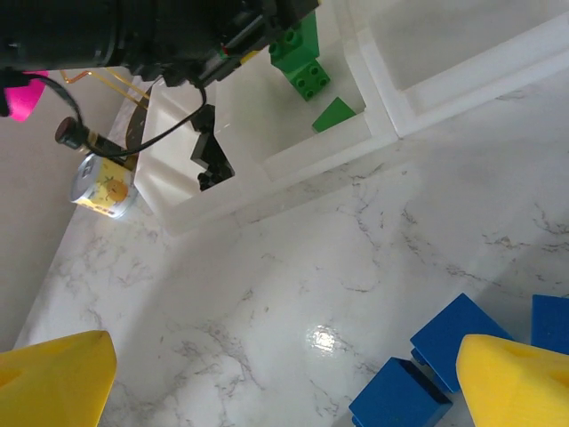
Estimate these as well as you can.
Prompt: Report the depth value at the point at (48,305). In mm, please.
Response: About 539 millimetres

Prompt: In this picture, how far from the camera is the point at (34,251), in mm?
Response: About 626 millimetres

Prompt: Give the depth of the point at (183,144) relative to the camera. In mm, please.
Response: About 410 millimetres

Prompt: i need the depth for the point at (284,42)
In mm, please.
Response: About 274 millimetres

